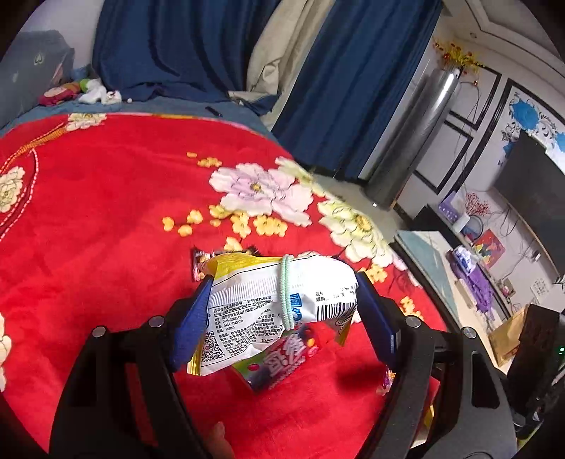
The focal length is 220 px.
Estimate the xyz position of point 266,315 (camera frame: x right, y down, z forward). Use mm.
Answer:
(-8, 42, 94)

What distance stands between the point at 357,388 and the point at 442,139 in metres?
2.608

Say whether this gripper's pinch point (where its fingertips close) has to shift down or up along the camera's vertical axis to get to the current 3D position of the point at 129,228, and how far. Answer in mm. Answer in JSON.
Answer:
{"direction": "up", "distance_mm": 31}

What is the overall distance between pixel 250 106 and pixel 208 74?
41.3cm

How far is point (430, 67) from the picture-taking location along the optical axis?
1.508 meters

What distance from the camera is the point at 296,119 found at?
5.416ft

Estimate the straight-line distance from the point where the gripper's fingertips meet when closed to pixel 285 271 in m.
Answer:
0.032

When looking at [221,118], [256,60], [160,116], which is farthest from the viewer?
[256,60]

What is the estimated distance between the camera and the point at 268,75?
4.012ft

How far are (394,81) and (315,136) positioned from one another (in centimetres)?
101.2

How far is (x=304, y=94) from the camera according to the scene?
1.504 metres

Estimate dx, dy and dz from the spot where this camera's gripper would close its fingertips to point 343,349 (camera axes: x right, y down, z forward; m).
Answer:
(0.061, 0.088, 0.053)

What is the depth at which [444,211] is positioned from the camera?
1782mm

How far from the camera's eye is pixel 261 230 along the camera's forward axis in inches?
10.66

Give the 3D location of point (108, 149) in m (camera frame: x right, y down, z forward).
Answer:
(-0.270, -0.117, 0.244)

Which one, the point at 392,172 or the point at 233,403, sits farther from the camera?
the point at 392,172

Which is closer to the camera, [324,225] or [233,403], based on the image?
[233,403]

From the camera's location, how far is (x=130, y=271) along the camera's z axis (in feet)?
0.482

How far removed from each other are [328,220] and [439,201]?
7.621 feet

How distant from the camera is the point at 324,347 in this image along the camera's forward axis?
0.178m

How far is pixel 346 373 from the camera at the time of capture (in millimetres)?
159

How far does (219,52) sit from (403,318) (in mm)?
1631

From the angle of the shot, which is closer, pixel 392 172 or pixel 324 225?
pixel 324 225

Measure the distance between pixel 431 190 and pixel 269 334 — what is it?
2.597 m

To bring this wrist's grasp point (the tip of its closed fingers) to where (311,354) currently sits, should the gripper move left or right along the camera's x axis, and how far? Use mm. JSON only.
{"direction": "right", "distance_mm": 24}

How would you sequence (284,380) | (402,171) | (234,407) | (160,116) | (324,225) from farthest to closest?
(402,171)
(160,116)
(324,225)
(284,380)
(234,407)

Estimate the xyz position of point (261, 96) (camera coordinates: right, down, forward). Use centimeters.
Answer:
(-13.9, -85.4, 126.9)
